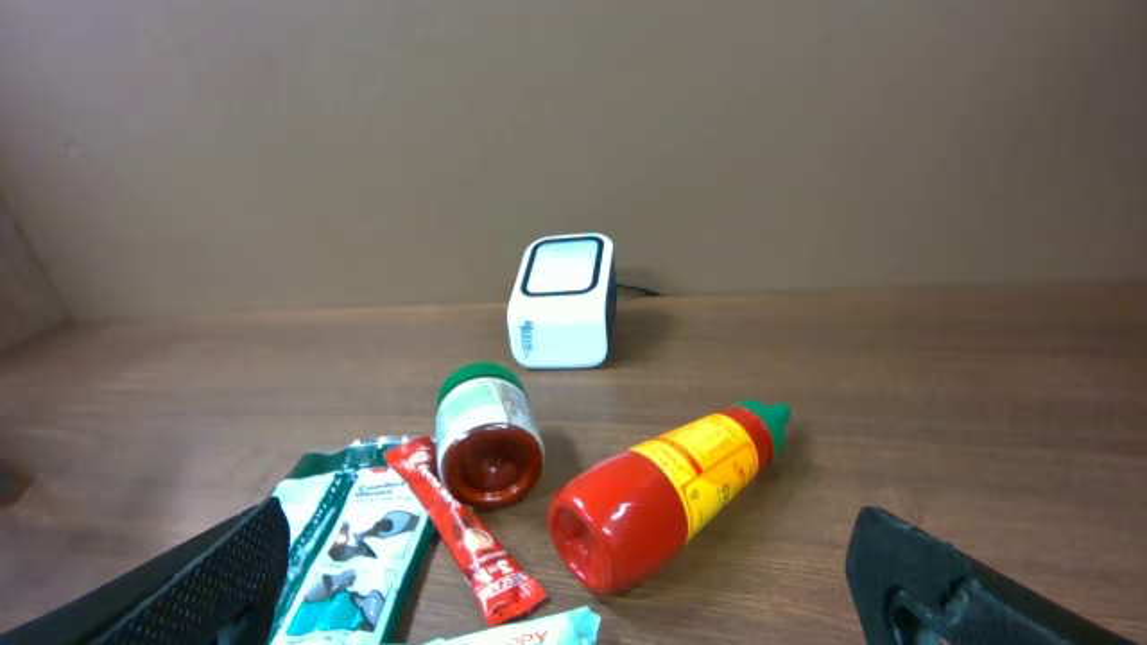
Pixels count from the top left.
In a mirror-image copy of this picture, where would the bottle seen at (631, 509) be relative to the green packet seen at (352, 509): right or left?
Left.
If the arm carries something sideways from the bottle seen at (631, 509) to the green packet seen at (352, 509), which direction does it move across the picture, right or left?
Left.
